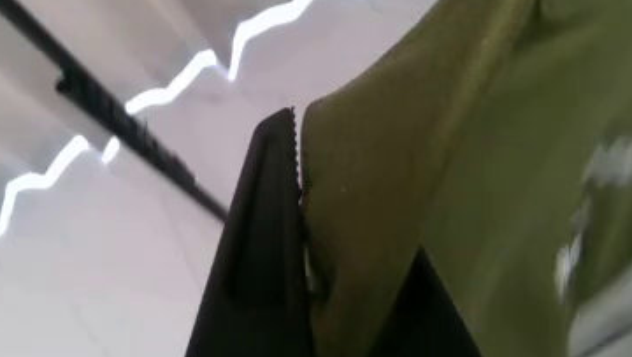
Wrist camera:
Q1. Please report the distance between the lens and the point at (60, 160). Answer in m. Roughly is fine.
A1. approximately 1.5 m

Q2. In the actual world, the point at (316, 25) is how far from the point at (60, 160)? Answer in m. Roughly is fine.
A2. approximately 0.8 m

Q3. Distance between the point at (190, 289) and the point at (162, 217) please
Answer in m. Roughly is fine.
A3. approximately 0.2 m

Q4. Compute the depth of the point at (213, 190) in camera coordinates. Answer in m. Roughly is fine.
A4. approximately 1.4 m

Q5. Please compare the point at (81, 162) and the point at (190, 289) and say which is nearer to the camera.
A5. the point at (190, 289)

